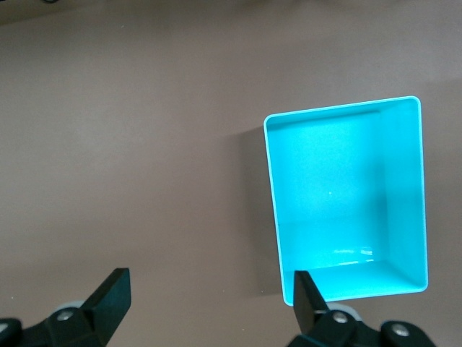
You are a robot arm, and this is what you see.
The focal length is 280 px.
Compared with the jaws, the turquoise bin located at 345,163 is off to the right.
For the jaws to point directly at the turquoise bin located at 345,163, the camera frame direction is up.
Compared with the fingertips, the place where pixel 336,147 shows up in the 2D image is higher.
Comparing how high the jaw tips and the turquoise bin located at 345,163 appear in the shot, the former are lower.
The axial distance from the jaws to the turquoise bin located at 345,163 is 15.0 inches.
